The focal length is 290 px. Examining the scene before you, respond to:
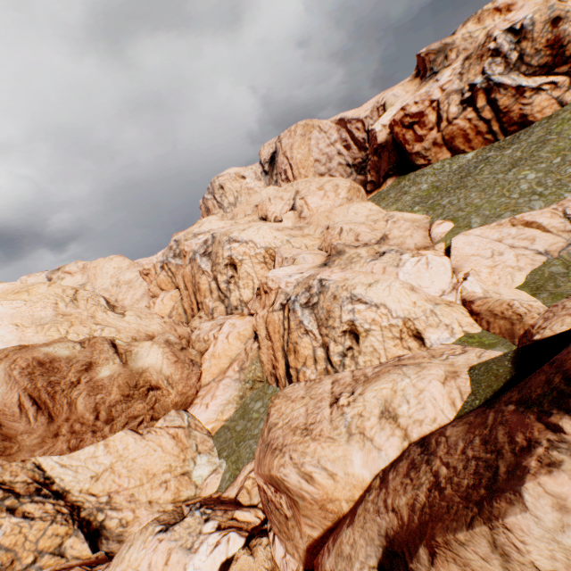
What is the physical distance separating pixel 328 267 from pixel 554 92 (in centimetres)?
3781

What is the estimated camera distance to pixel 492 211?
94.9ft

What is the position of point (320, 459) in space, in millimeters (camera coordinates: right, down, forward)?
(610, 3021, 4945)

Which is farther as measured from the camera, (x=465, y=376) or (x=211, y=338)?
(x=211, y=338)

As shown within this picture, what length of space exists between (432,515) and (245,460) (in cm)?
1986

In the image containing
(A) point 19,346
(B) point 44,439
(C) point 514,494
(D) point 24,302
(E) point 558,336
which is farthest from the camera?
(D) point 24,302

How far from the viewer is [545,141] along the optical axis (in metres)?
32.9

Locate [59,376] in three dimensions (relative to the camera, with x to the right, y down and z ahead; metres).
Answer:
(-15.74, 6.30, 19.88)

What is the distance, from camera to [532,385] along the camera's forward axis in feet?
11.6

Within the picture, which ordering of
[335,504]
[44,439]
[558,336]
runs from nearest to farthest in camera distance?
[335,504]
[558,336]
[44,439]

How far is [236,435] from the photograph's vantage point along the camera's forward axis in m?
22.8

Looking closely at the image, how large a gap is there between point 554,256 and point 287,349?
71.8 feet

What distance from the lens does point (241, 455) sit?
2042 cm

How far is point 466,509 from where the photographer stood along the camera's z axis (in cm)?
257

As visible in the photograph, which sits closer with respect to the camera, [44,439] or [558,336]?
[558,336]

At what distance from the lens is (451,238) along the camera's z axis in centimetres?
2912

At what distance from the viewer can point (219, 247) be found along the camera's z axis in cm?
4366

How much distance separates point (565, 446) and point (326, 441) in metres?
3.49

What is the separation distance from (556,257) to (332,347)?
1846cm

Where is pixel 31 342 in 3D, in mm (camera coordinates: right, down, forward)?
(-23157, 5169, 26047)

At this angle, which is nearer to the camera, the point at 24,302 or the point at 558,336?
the point at 558,336

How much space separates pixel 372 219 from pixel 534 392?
37.7 meters

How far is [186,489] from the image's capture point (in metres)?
19.3
